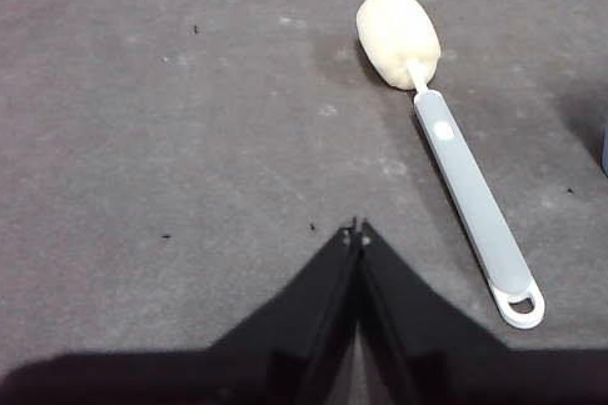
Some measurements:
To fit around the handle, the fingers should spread 0.02 meters.
